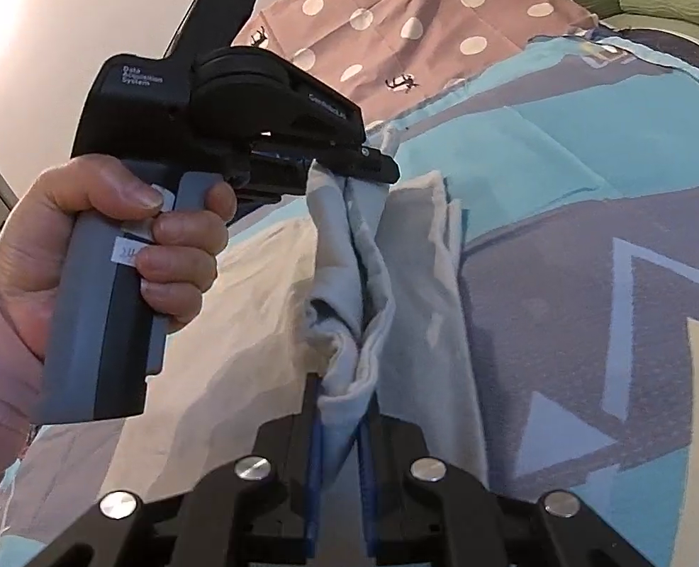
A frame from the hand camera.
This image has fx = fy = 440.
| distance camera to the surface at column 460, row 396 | 16.0cm |
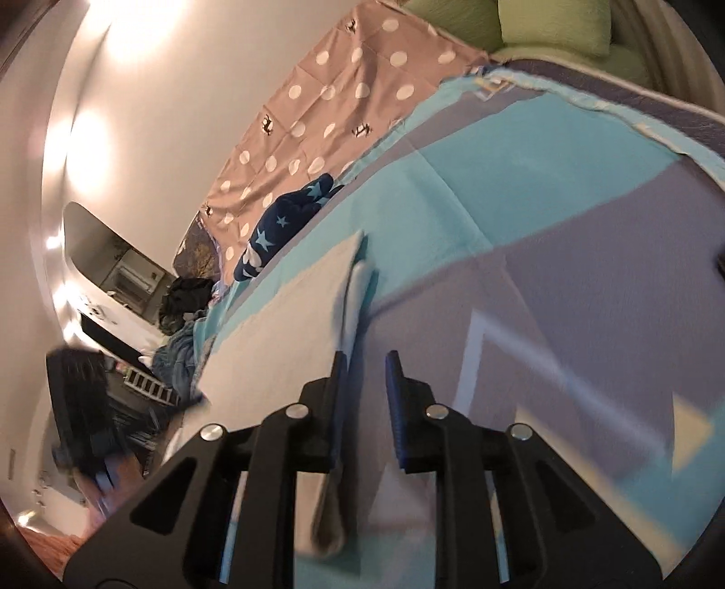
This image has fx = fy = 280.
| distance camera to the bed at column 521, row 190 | 20.1cm |
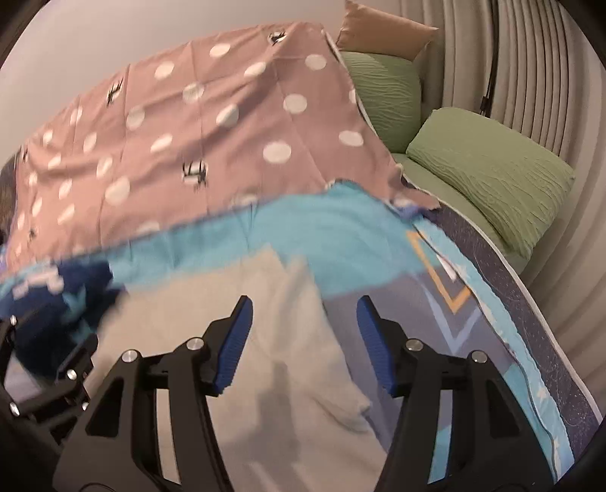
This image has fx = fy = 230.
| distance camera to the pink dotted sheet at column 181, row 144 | 50.2cm |
